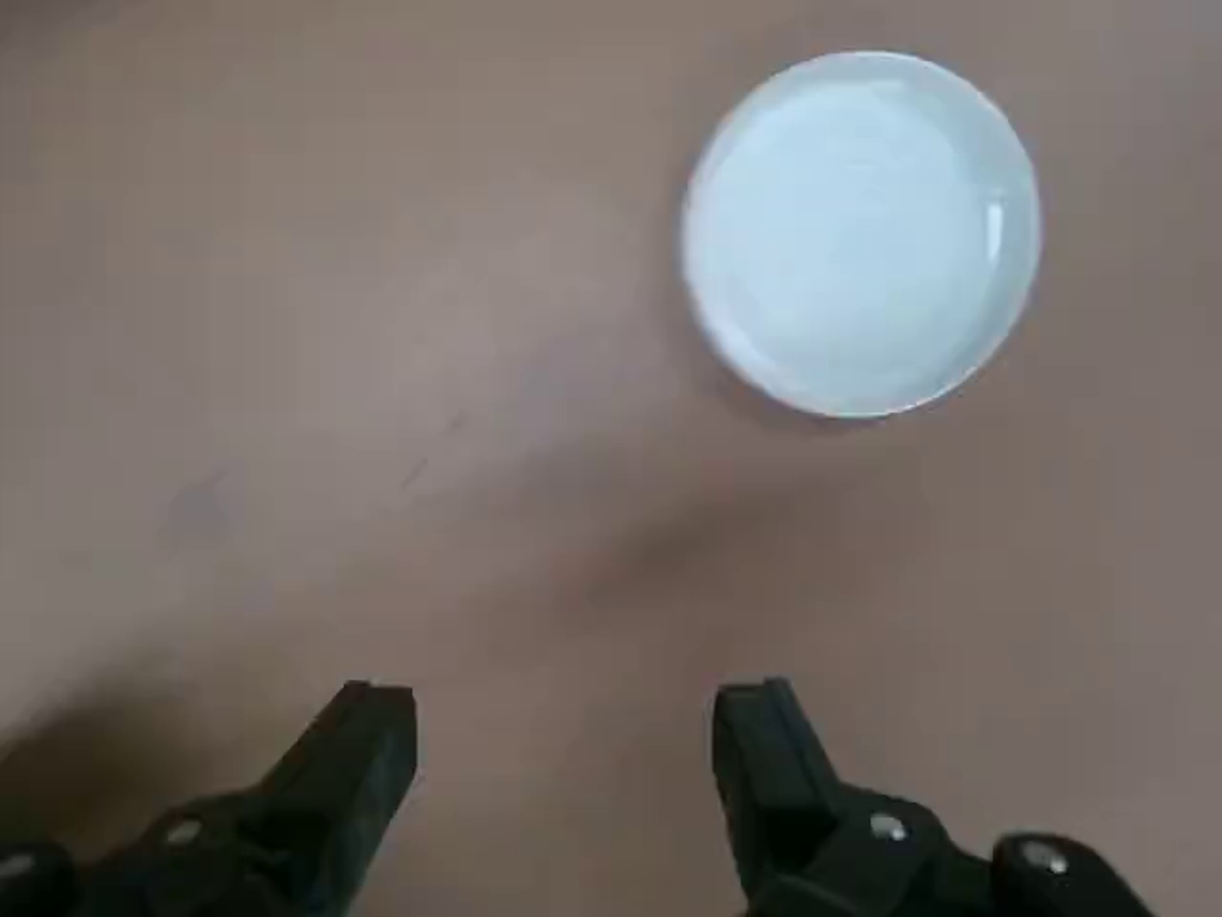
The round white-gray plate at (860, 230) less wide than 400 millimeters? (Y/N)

Y

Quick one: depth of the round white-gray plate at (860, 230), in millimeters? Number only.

396

